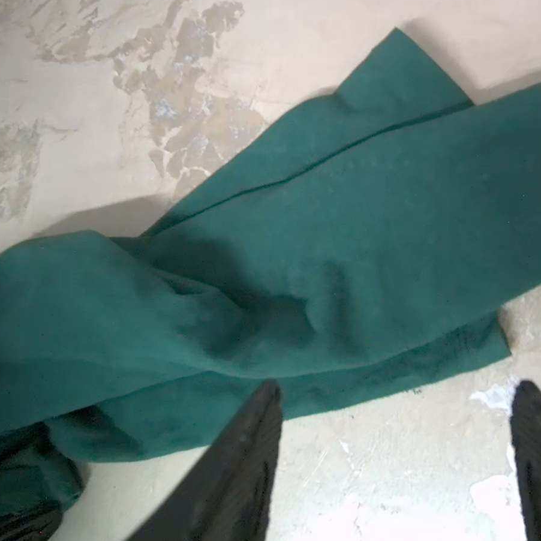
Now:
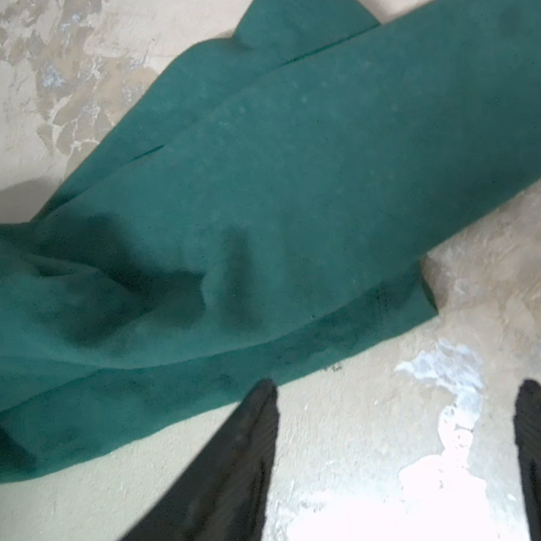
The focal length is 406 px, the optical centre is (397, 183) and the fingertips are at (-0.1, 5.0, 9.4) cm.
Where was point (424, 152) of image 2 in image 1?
[508, 217]
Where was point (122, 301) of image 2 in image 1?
[240, 318]
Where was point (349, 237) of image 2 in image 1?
[439, 281]
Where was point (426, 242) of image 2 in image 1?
[507, 294]
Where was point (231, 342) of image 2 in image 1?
[339, 363]
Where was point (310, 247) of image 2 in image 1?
[403, 287]
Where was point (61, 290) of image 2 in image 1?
[196, 307]
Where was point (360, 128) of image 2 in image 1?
[452, 191]
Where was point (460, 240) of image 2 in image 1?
[533, 292]
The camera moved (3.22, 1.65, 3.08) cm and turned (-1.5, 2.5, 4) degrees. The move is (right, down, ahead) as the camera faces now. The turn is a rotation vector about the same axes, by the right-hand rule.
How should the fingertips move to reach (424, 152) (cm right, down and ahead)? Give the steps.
In image 1: (508, 217)
Lens distortion: small
Without the rotation = (508, 217) rotated by (1.5, -2.5, -4) degrees = (491, 199)
Shift in x = 491 - 424 = 67 px
Pixels from centre = 491 - 397 = 94 px
Depth = (focal length * move right - pixels from centre * move ahead) / shift = (406 * 3.22 - 94 * 3.08) / 67 = (1307.32 - 289.52) / 67 = 1017.8 / 67 = 15.2 cm
Right of the camera = (x - centre x) * depth / focal length = (424 - 397) * 15.2 / 406 = 1.0 cm
Down from the camera = (y - centre y) * depth / focal length = (152 - 183) * 15.2 / 406 = -1.2 cm
Offset = (right, down, depth) - fingertips = (1.0, -1.2, 15.2) - (-0.1, 5.0, 9.4) = (1.1, -6.2, 5.8) cm
If I closed now, would that point be between the fingertips? no
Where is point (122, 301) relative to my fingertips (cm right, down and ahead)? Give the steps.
In image 1: (240, 318)
Lens distortion: small
Without the rotation = (240, 318) rotated by (1.5, -2.5, -4) degrees = (230, 320)
Shift in x = 230 - 122 = 108 px
Pixels from centre = 230 - 397 = -167 px
Depth = (focal length * move right - pixels from centre * move ahead) / shift = (406 * 3.22 - (-167) * 3.08) / 108 = (1307.32 - (-514.36)) / 108 = 1821.68 / 108 = 16.9 cm
Right of the camera: about -11.5 cm
Down from the camera: about 4.6 cm
Offset = (right, down, depth) - fingertips = (-11.5, 4.6, 16.9) - (-0.1, 5.0, 9.4) = (-11.4, -0.4, 7.5) cm
If I closed now, would that point be between the fingertips? no
